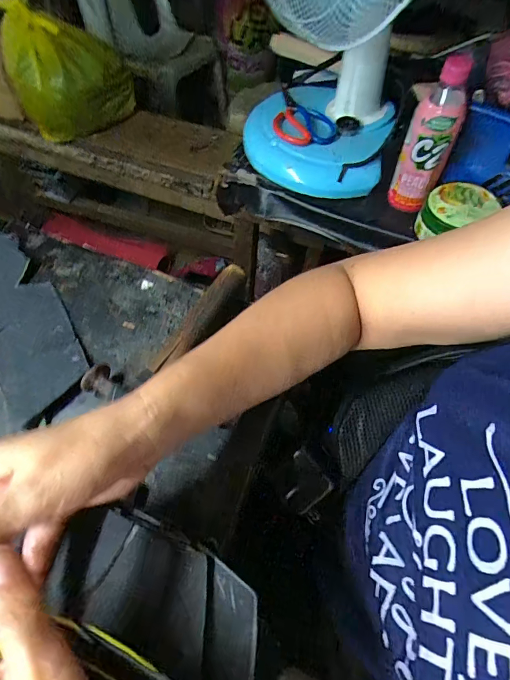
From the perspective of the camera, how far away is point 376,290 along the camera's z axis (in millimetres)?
301

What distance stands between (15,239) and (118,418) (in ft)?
1.18

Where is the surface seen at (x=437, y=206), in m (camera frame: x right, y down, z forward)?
(0.255, -0.187, 0.535)

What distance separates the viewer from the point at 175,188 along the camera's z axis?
98.1 cm

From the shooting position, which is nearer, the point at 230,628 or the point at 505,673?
the point at 505,673

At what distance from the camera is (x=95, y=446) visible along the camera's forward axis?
0.20 meters

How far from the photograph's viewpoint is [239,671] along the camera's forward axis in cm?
22.8

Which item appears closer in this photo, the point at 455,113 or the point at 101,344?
the point at 101,344

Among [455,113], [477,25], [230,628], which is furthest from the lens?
[477,25]

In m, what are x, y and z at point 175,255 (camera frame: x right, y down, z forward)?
(-0.289, -0.310, 1.372)

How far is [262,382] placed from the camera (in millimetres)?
286

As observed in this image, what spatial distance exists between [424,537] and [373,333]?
0.15 metres

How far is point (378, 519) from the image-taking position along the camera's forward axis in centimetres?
30.7

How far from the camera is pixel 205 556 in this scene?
0.25m

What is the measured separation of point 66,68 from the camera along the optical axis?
877 mm

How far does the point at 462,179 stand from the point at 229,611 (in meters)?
0.59

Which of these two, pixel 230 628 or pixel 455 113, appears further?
pixel 455 113

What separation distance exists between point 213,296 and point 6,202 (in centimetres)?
134.5

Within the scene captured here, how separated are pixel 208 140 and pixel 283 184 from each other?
0.52 meters

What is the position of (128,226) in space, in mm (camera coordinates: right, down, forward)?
(-439, -396, 1299)

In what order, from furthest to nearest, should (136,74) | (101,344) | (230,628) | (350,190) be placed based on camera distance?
(136,74)
(350,190)
(101,344)
(230,628)

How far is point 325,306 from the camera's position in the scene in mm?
290

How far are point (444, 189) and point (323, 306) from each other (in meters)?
0.39
